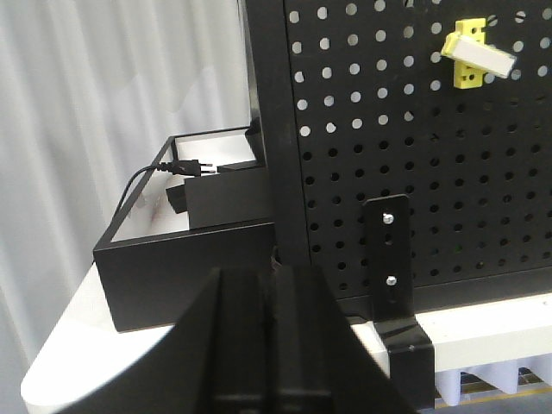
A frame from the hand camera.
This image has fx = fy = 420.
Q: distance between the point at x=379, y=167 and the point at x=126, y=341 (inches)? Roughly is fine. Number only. 9
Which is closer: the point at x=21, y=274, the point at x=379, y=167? point at x=379, y=167
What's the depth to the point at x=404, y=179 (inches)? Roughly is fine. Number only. 11
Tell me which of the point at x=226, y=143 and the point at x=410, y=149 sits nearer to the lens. point at x=410, y=149
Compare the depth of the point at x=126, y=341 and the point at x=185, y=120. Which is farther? point at x=185, y=120
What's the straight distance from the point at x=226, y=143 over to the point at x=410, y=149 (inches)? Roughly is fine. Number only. 18
